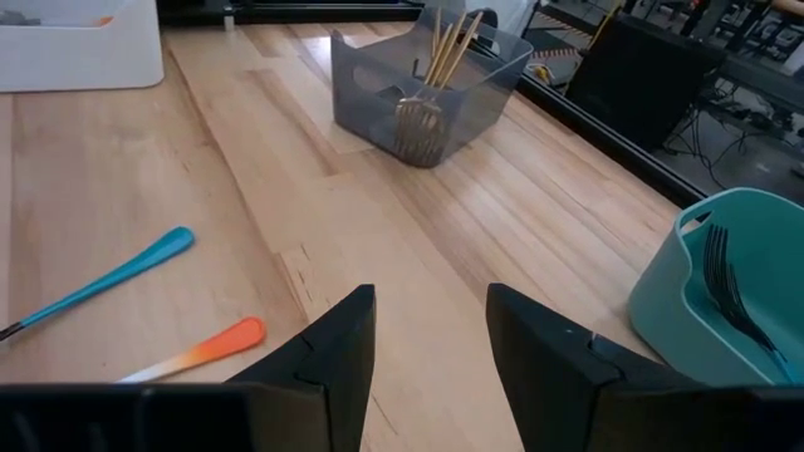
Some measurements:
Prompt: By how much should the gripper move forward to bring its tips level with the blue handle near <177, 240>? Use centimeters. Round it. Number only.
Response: 15

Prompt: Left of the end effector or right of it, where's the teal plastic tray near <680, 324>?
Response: right

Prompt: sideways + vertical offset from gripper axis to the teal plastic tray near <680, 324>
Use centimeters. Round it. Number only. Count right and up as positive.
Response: 16, -8

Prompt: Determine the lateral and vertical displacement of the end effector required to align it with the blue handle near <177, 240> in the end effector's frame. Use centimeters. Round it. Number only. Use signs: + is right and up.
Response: -15, -4

